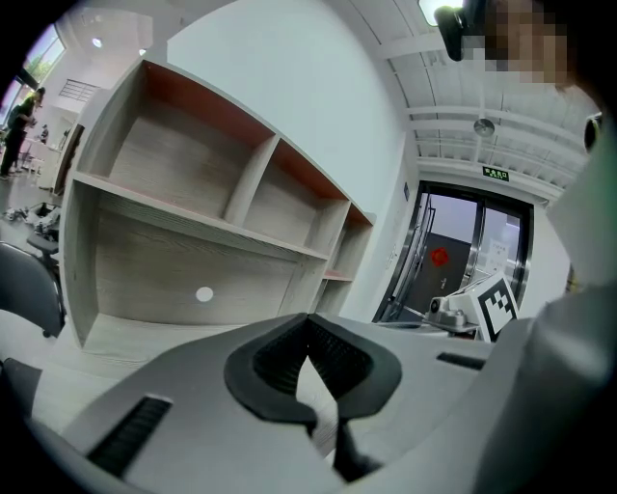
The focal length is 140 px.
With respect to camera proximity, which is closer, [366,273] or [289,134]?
[289,134]

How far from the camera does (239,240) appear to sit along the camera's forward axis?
0.37m

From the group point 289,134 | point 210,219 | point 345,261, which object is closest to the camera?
point 210,219

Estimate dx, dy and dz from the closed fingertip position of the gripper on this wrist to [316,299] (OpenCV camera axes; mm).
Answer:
(38, 227, 617)

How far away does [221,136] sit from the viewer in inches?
10.77

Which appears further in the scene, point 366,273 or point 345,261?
point 366,273

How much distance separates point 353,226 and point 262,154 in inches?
22.37

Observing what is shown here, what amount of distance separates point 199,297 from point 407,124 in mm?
2156

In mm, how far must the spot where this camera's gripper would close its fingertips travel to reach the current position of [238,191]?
305

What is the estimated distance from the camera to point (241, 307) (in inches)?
17.65

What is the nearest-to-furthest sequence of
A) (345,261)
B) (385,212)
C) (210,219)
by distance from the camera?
(210,219) → (345,261) → (385,212)

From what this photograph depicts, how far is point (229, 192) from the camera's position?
337mm

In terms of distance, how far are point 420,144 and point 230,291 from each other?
8.508 ft

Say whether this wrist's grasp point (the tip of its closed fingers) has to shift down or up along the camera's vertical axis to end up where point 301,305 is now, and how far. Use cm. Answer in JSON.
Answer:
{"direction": "down", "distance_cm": 16.0}

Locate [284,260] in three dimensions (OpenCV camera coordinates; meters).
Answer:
(-0.082, 0.051, 0.515)

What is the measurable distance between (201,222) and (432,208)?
3.26 metres

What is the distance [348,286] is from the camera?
0.67m

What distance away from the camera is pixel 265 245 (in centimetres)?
43.2

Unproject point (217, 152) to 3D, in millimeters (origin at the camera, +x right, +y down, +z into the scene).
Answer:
(-220, -226, 285)

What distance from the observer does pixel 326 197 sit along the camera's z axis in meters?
0.52

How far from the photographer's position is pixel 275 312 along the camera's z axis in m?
0.56

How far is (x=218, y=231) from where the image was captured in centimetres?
32.8

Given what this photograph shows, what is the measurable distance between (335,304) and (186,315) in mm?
615

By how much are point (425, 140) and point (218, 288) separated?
8.469 feet

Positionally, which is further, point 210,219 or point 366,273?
point 366,273

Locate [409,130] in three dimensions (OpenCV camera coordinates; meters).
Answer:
(1.143, -1.299, 1.179)

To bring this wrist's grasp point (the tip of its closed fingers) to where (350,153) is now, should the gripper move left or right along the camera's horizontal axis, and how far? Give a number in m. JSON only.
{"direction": "right", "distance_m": 0.197}
